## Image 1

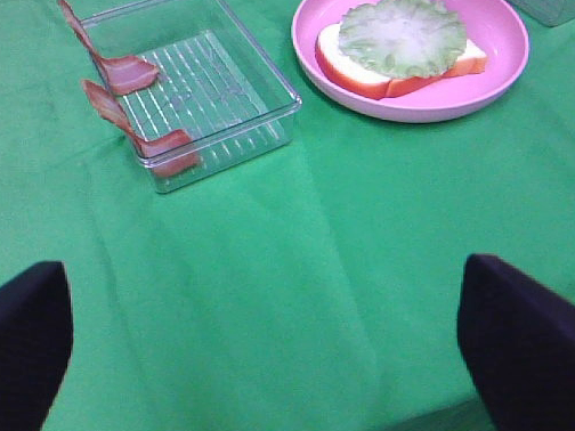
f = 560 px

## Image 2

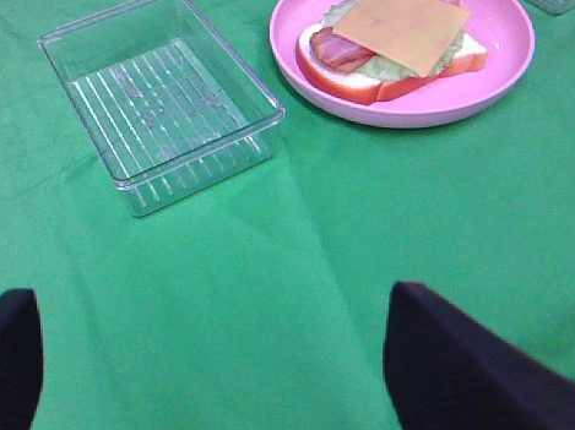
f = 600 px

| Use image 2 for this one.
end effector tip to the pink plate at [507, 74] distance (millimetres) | 439 |
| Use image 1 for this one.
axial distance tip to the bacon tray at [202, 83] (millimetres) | 408 |
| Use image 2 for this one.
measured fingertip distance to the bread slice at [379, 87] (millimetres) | 392 |
